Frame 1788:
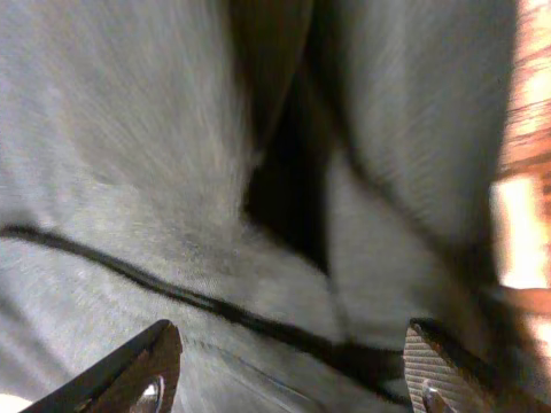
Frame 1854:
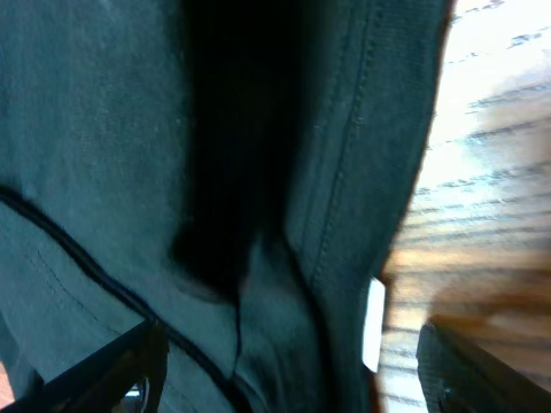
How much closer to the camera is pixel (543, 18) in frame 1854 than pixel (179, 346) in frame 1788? 0.026 m
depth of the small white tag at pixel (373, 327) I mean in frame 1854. 0.107 m
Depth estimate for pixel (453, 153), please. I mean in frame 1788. 0.084 m
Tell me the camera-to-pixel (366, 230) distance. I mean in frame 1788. 0.100 m
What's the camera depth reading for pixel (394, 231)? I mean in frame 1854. 0.099 m
